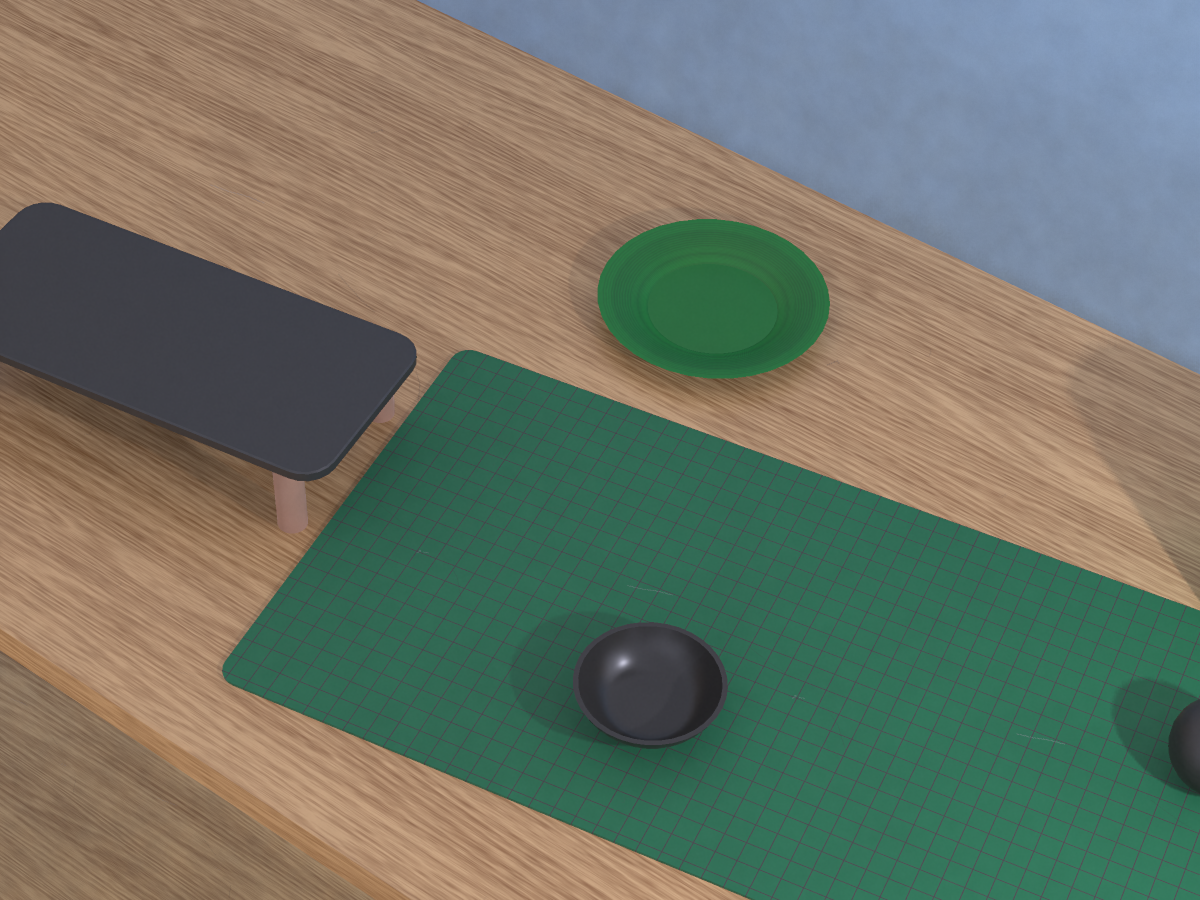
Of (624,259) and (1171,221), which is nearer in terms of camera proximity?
(624,259)

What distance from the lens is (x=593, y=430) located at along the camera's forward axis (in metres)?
1.54

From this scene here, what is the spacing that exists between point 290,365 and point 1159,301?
798mm

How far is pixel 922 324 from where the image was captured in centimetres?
162.1

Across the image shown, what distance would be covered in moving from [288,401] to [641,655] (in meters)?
0.26

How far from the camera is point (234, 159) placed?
1.72 m

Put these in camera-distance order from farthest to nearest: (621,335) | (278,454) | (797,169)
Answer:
(797,169) > (621,335) > (278,454)

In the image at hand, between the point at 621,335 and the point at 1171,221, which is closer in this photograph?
the point at 621,335

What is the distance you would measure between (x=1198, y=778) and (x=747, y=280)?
47.7 cm

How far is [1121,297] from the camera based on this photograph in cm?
199.2

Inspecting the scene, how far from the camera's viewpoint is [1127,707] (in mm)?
1406

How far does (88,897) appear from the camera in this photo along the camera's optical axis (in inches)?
83.85

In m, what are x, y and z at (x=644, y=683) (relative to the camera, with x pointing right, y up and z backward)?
(0.025, -0.133, -1.403)

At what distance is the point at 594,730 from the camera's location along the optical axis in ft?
4.54

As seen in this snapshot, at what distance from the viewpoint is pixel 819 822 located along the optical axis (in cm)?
134.6

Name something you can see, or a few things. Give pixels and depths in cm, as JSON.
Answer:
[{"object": "bowl", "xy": [650, 684], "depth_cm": 140.3}]

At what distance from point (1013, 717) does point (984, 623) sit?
69 mm

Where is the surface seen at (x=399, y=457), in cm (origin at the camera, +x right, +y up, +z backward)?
(-12.4, -0.5, -152.4)
